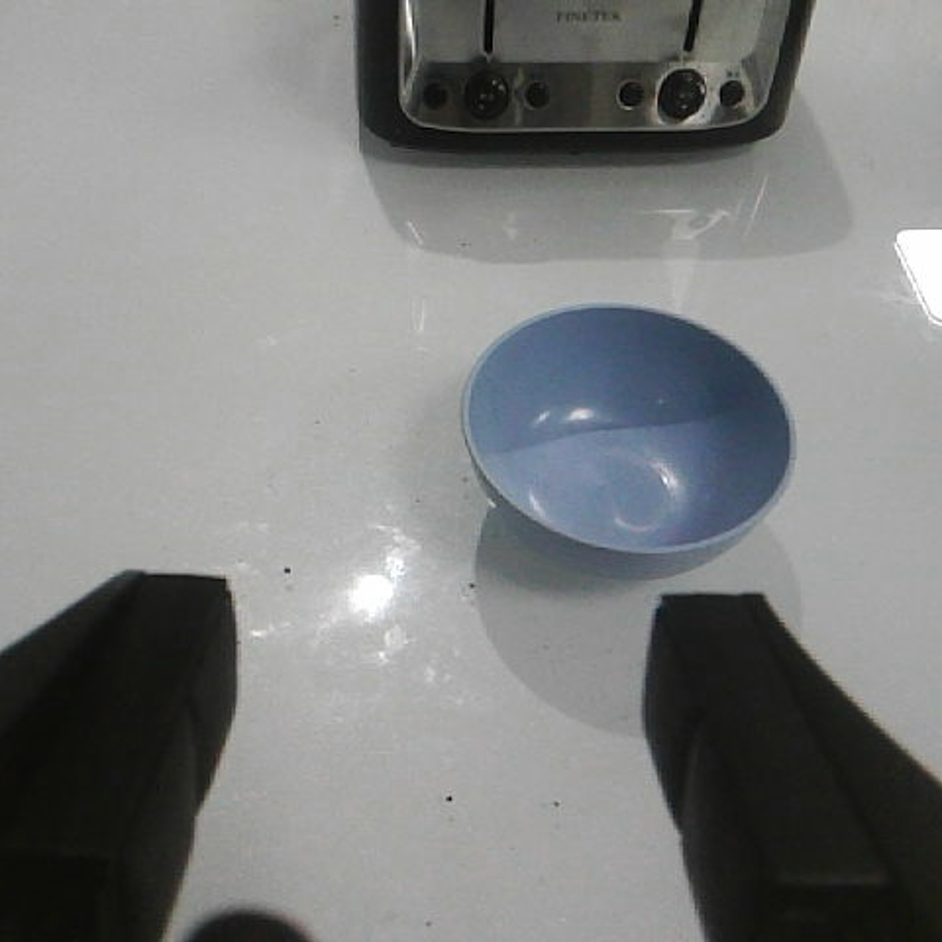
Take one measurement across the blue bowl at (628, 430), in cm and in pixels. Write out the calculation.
Physical size ≈ 13.3 cm
Edges: (464, 411), (791, 448)
Apparent size = √((791 - 464)² + (448 - 411)²) = 329 px
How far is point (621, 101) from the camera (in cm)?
56.7
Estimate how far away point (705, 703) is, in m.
0.092
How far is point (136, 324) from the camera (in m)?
0.503
